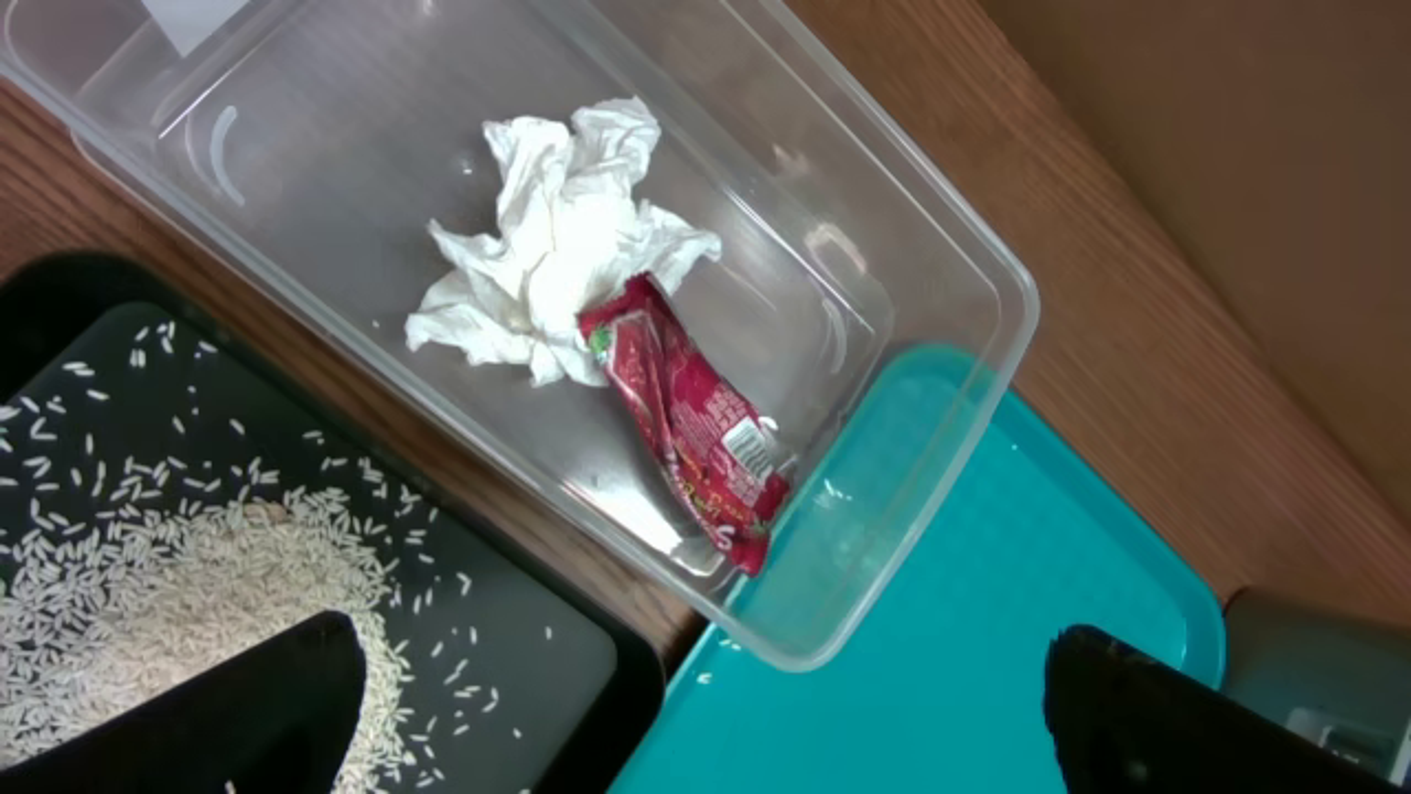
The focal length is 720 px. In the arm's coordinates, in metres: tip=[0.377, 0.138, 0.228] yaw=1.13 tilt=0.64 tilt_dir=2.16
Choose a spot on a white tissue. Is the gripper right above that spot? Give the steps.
White tissue: pixel (580, 239)
Spot straight below the gripper: (511, 516)
Error right in the picture ≈ 0.016 m
Error up in the picture ≈ 0.109 m
Picture right, in the arm's axes = (cos(yaw), sin(yaw)) = (cos(1.13), sin(1.13)) = (0.427, 0.904)
Picture up, in the arm's axes = (-sin(yaw), cos(yaw)) = (-0.904, 0.427)
Move = error right × picture right + error up × picture up = 0.016 × (0.427, 0.904) + 0.109 × (-0.904, 0.427) = (-0.092, 0.061) m
Goal = tip + move = (0.377, 0.138) + (-0.092, 0.061) = (0.285, 0.199) m
Distance to move = √((-0.092)² + 0.061²) = 0.110 m
Lined up (within 0.02 m)? 0.110 ≥ 0.02, so no
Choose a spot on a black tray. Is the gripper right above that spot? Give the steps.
Black tray: pixel (576, 682)
Spot straight below the gripper: (511, 516)
Error right in the picture ≈ 0.031 m
Error up in the picture ≈ -0.074 m
Picture right, in the arm's axes = (cos(yaw), sin(yaw)) = (cos(1.13), sin(1.13)) = (0.427, 0.904)
Picture up, in the arm's axes = (-sin(yaw), cos(yaw)) = (-0.904, 0.427)
Move = error right × picture right + error up × picture up = 0.031 × (0.427, 0.904) + (-0.074) × (-0.904, 0.427) = (0.080, -0.004) m
Goal = tip + move = (0.377, 0.138) + (0.080, -0.004) = (0.457, 0.134) m
Distance to move = √(0.080² + (-0.004)²) = 0.080 m
Lined up (within 0.02 m)? 0.080 ≥ 0.02, so no
